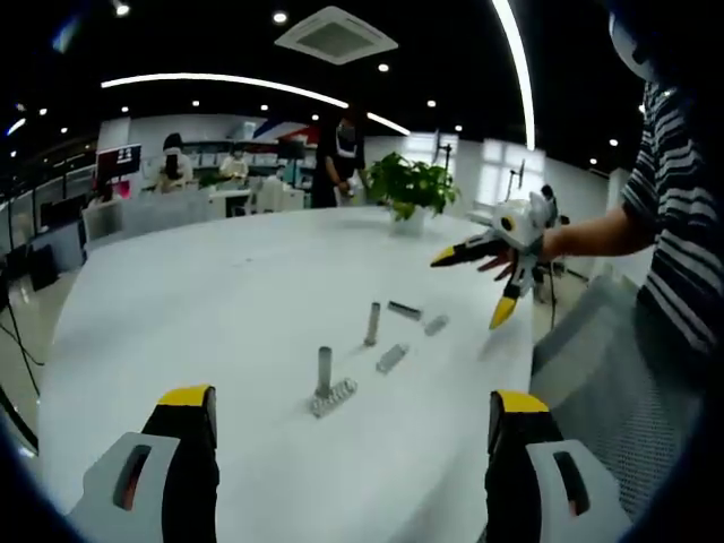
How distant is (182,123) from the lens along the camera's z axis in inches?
120.06

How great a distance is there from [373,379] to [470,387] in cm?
11.3

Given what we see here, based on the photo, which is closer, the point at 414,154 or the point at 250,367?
the point at 250,367

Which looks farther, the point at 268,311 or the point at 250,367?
the point at 268,311

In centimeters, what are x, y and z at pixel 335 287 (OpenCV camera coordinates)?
(-4.1, 1.3, 44.1)

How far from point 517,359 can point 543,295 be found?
3.021m

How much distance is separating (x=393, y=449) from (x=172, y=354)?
269mm

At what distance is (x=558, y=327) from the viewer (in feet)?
0.910

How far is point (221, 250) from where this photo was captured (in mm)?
582

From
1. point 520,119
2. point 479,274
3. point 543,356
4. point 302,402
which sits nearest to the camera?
point 302,402

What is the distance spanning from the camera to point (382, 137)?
15.858 feet

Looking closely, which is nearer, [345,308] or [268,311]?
[268,311]

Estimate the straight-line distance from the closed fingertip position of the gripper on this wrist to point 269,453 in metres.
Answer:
0.115

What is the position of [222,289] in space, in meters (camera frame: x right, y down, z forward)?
(-0.247, 0.015, 0.388)

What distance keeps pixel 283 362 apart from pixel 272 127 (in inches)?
218.45

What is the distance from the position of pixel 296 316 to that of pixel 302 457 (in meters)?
0.218

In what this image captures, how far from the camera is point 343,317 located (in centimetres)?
35.3

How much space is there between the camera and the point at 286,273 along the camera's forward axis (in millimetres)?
483

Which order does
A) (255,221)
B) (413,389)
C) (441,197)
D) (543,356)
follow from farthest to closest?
(255,221), (441,197), (543,356), (413,389)

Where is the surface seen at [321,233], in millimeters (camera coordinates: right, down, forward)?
(-129, -168, 841)

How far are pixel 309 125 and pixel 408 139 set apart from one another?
2.292 metres

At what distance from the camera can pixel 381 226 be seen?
3.450ft

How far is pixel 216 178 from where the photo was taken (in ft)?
10.131

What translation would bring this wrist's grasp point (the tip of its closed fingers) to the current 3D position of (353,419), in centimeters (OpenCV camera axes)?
(-0.7, 6.9, 7.9)

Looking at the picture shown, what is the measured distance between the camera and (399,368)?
26.3cm

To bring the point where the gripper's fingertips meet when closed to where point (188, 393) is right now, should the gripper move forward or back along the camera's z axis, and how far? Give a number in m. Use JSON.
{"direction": "back", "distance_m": 0.039}

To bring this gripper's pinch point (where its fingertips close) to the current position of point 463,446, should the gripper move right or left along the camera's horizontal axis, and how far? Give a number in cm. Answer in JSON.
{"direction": "right", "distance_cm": 9.3}
